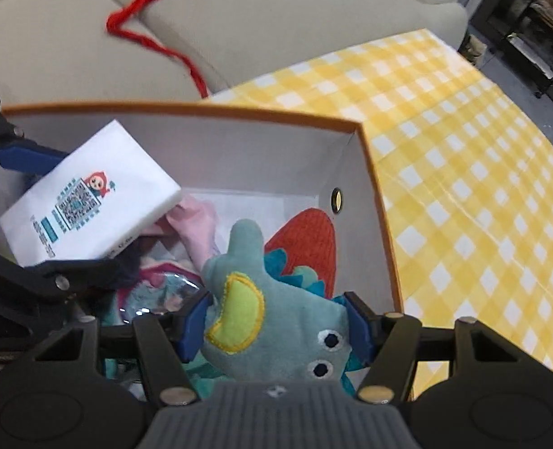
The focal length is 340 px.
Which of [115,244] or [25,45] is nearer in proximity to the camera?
[115,244]

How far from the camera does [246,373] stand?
0.396 feet

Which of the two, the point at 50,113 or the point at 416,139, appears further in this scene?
the point at 416,139

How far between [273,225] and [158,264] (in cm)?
11.1

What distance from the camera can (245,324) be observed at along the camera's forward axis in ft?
0.41

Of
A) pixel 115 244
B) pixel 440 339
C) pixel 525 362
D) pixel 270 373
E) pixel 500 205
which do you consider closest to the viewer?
pixel 525 362

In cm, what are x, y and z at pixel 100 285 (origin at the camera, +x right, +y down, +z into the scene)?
(-8.2, 2.9, 14.1)

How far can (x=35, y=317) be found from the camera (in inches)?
3.82

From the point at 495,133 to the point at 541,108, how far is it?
159.1 cm

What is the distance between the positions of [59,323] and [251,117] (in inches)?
7.05

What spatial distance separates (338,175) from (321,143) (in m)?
0.03

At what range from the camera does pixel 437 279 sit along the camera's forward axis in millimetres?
322

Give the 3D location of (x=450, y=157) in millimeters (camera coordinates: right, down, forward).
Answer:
(236, -91, 409)

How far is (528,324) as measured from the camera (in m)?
0.32

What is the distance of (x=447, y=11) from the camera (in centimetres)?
75.8

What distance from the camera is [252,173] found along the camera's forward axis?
0.29 metres

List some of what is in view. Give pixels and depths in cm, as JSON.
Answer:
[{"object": "orange cardboard box", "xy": [378, 203], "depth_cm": 21.3}]

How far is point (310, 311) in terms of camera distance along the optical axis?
0.421 ft
